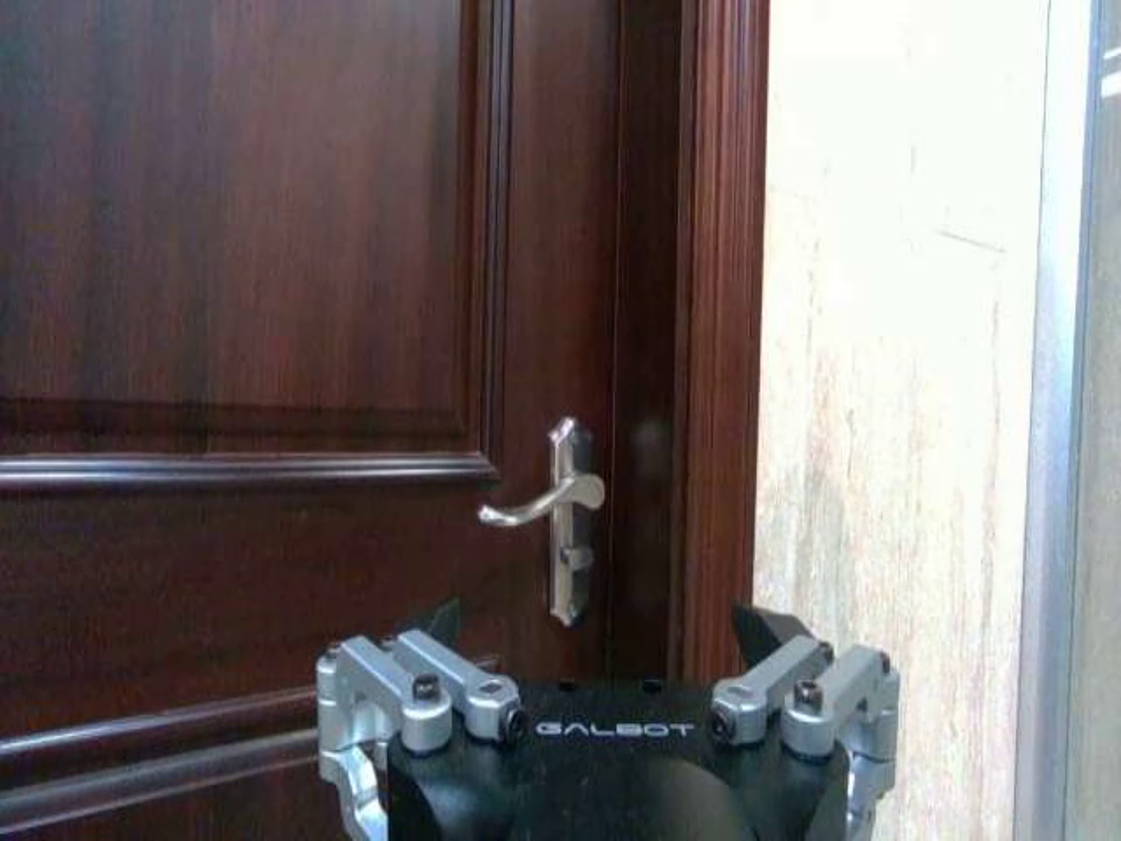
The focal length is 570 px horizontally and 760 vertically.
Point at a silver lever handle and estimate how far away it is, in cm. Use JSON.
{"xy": [582, 489], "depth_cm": 49.7}
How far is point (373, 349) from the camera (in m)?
0.463
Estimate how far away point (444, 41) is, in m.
0.484
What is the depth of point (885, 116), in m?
0.589
